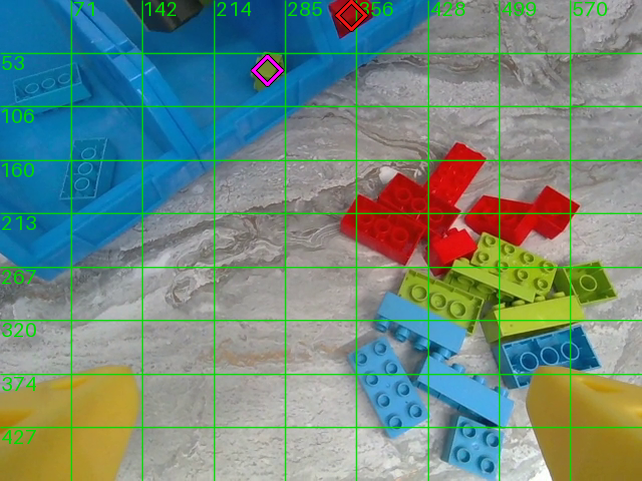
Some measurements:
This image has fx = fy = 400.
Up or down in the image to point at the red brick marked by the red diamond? As shown by the wrist cam, the gripper reaches the red brick marked by the red diamond in aim by moving up.
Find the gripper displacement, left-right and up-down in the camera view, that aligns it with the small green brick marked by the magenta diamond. Pointing the fingers straight at the small green brick marked by the magenta diamond calls for a shift of 62 mm to the left and 57 mm up.
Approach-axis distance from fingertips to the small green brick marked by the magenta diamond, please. The approach depth from the fingertips to the small green brick marked by the magenta diamond is about 346 mm.
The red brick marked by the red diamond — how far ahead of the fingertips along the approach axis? For the fingertips to be even with the red brick marked by the red diamond, the arm must advance 406 mm.
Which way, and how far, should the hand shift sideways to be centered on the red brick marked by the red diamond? With respect to the gripper tips, the lateral displacement of the red brick marked by the red diamond is 21 mm to the right.
